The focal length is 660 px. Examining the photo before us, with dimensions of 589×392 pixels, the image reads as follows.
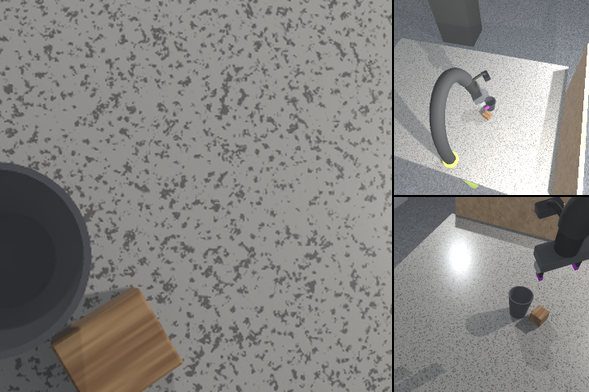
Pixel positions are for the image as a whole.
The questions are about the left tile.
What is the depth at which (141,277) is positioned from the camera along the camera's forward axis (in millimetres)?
348

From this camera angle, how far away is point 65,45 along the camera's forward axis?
0.352 metres

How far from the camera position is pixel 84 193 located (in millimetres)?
346

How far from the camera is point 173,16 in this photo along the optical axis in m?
0.366

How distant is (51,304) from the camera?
292mm

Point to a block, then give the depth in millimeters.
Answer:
[116, 353], 306 millimeters

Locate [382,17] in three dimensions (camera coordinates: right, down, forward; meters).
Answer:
(0.114, -0.109, 0.392)

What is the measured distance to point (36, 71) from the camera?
347mm

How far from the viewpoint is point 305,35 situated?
38.1 centimetres

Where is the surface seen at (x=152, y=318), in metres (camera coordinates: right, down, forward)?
(-0.020, 0.057, 0.311)

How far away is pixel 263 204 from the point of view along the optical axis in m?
0.365
